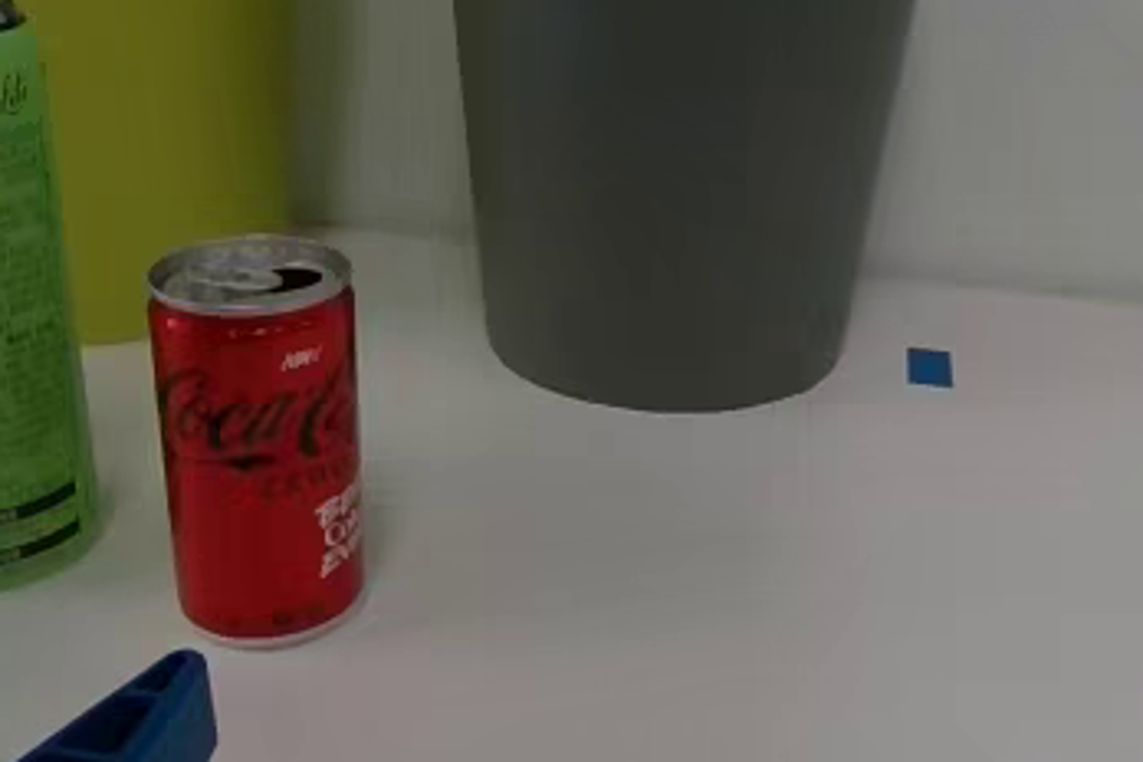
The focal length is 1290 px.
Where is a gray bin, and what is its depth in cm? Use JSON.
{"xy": [691, 96], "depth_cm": 45.4}
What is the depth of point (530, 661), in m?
0.36
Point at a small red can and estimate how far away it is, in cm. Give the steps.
Location: (264, 448)
Endpoints: (243, 237), (284, 639)
Size in the image = sqrt((284 - 243)**2 + (639 - 237)**2) = 404 px
True size ~ 11.2 cm
Depth = focal length * true size / size in the image = 1290 * 11.2 / 404 = 35.8 cm
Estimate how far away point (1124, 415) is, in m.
0.53
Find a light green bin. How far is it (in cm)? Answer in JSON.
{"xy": [103, 21], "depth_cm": 47.6}
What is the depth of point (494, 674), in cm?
35.6
